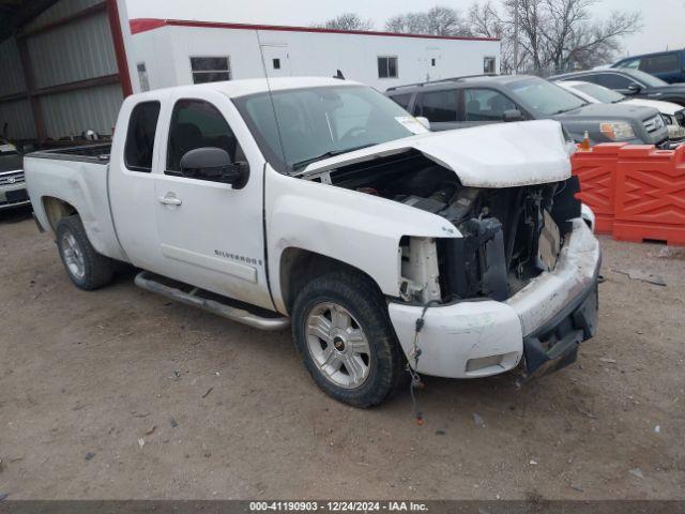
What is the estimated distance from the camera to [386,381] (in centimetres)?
319

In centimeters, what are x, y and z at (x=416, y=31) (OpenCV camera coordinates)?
(775, -2347, 5959)

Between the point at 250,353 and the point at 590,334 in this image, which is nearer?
the point at 590,334

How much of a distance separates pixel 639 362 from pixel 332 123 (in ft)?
8.58

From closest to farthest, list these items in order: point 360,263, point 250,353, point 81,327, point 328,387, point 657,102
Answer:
point 360,263
point 328,387
point 250,353
point 81,327
point 657,102

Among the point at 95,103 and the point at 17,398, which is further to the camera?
the point at 95,103

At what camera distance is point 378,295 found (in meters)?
3.15

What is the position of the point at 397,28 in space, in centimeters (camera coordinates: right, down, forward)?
(577, -2393, 5991)

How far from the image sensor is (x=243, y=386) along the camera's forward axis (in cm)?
386

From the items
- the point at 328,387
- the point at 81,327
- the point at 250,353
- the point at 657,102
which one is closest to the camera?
the point at 328,387

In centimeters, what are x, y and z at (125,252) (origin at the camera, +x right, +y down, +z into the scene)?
(-189, -4, 500)

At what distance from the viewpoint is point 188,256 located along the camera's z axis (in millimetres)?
4180

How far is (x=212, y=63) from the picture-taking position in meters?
15.7

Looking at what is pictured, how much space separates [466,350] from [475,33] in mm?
53508

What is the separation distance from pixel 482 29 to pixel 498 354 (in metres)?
52.2

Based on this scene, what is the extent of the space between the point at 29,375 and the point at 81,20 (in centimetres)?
924

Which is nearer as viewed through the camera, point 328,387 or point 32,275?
point 328,387

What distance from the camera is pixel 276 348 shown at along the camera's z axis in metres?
4.36

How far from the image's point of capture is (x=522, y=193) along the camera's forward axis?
11.0 feet

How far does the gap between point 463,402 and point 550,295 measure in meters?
0.88

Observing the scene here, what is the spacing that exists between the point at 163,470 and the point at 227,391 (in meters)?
0.80

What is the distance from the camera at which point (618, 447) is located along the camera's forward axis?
2.97 metres

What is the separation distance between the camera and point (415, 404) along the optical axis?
342cm
